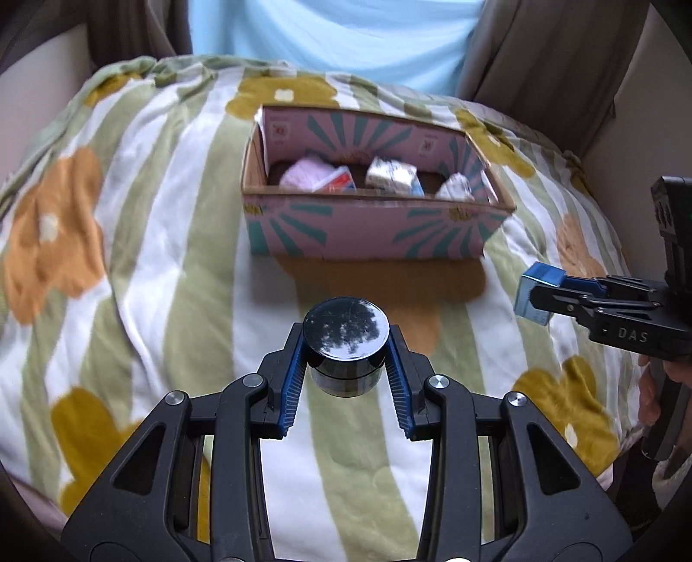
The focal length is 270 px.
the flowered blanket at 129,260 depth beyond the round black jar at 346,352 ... 14.5 cm.
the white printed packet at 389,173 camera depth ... 33.7 cm.
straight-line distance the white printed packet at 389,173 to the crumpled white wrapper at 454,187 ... 9.8 cm.
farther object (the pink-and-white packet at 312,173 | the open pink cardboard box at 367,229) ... The pink-and-white packet.
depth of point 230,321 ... 23.8 cm.
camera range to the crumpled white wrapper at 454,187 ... 34.7 cm.
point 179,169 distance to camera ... 31.4 cm.
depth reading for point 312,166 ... 32.9 cm.
